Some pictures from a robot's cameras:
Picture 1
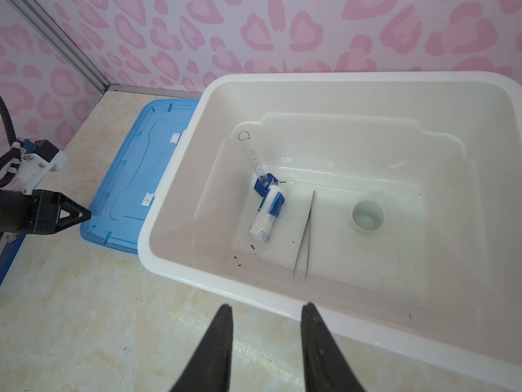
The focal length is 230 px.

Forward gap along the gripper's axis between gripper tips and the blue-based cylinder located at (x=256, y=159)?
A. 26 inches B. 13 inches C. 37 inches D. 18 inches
B.
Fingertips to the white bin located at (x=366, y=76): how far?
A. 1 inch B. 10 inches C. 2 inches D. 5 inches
B.
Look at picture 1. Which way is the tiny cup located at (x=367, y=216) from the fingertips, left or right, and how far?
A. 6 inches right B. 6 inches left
A.
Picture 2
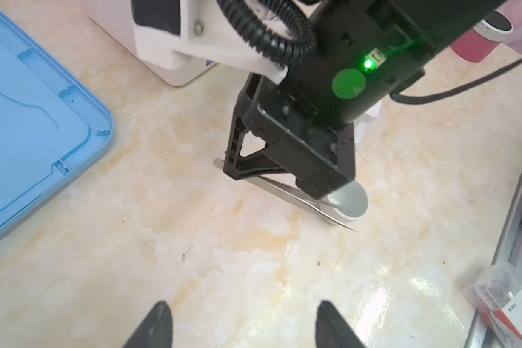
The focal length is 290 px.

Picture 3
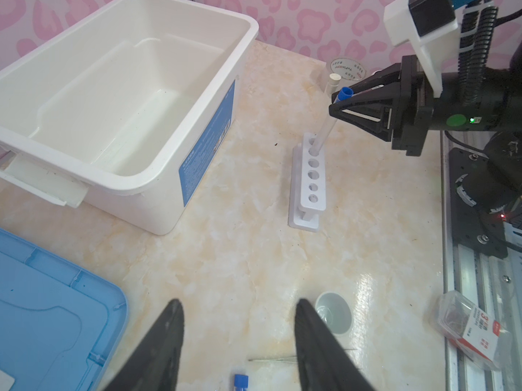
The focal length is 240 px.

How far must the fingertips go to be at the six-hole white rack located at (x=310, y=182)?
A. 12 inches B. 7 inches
A.
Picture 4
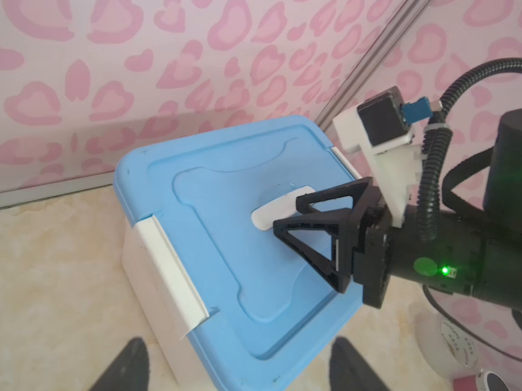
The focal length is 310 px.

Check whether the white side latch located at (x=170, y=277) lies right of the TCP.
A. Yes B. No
B.
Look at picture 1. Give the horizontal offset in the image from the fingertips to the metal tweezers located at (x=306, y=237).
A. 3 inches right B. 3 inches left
A.
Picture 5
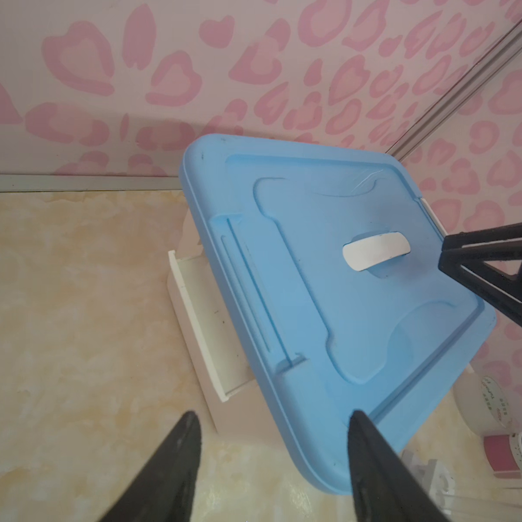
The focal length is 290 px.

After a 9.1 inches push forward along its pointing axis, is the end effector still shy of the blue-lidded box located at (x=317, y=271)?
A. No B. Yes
A.
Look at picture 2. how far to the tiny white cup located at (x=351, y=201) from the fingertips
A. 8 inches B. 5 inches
A.
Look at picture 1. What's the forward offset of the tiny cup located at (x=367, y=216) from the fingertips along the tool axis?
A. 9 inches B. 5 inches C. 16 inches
A.
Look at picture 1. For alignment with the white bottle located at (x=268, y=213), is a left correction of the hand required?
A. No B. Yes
A.
